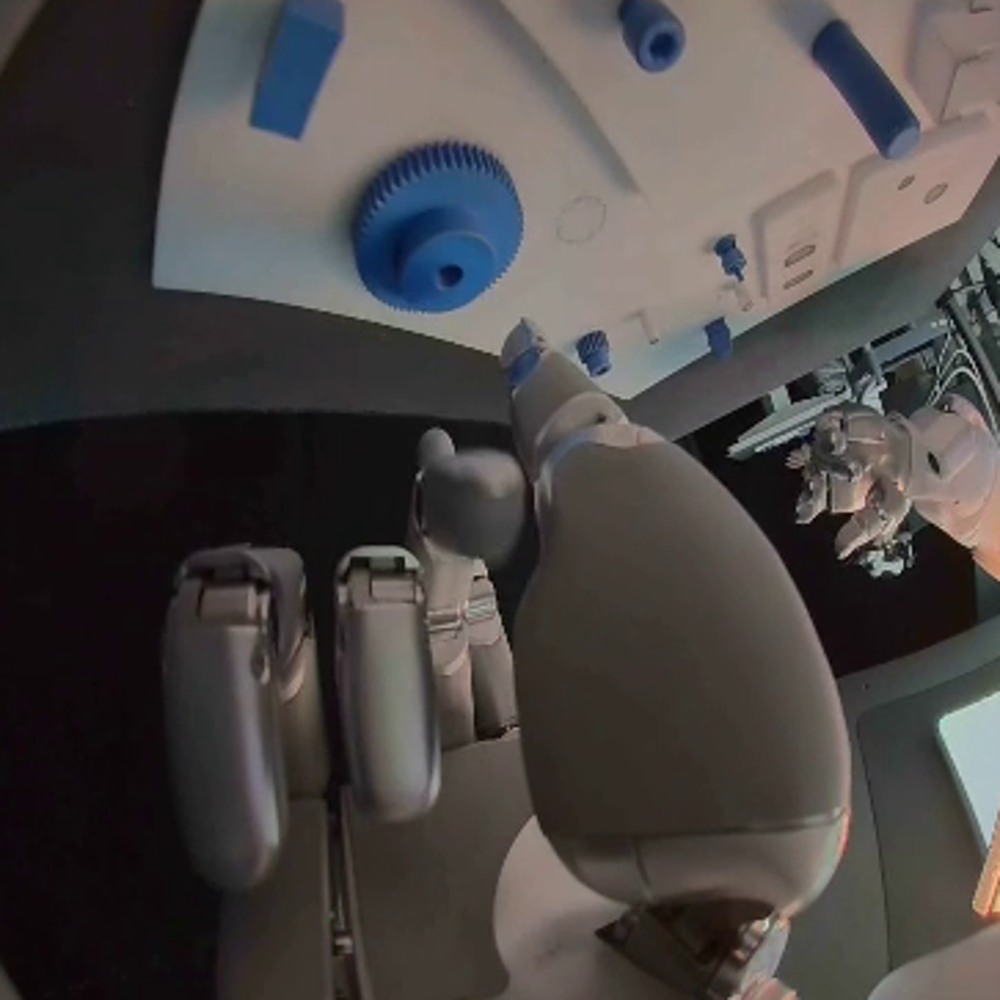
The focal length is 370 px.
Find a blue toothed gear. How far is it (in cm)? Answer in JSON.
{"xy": [436, 230], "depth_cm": 9.8}
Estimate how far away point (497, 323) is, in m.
0.189
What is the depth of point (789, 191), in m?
0.137
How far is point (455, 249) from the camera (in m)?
0.105
